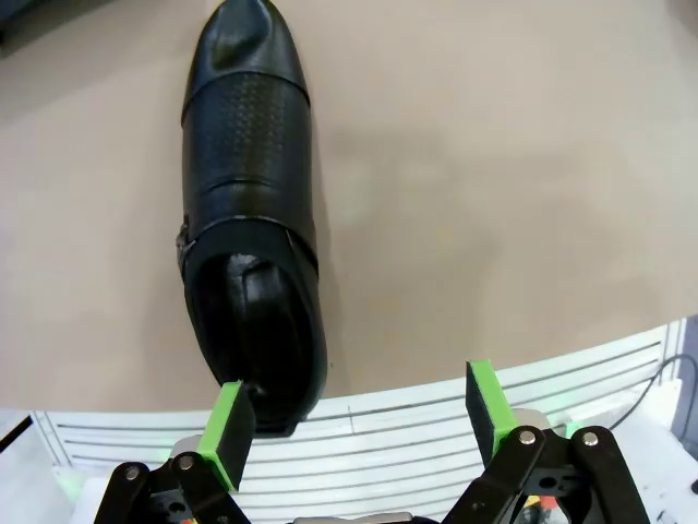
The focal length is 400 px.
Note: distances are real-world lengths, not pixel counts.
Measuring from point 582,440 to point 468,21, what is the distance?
275 mm

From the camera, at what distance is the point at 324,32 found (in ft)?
0.79

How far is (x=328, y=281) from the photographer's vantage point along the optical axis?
28.2 centimetres

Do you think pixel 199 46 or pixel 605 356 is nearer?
pixel 199 46

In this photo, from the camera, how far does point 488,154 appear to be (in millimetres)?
265

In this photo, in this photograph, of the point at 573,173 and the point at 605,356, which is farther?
the point at 605,356

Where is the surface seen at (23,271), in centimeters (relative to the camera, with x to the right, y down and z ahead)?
(-29.7, 0.2, 26.9)

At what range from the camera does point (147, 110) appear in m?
0.25

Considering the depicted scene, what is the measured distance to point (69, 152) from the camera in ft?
0.82

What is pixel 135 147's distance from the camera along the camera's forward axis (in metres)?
0.25

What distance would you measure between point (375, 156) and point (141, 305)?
21.1 cm

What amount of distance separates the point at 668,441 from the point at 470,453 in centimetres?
29.9

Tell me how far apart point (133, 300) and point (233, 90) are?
181mm

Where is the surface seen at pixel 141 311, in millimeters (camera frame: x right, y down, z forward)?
(-167, 34, 282)

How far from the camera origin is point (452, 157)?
0.27 m

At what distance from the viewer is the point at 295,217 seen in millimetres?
197

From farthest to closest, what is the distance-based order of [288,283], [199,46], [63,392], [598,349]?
[598,349]
[63,392]
[199,46]
[288,283]

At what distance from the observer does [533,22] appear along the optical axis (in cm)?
24.1

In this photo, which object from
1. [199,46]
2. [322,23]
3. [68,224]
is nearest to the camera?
[199,46]

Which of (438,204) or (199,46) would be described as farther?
(438,204)

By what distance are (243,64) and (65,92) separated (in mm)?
172

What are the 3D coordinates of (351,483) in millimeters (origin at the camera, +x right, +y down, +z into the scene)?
(-1, 294, 493)

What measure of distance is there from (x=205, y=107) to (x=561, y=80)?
0.26m
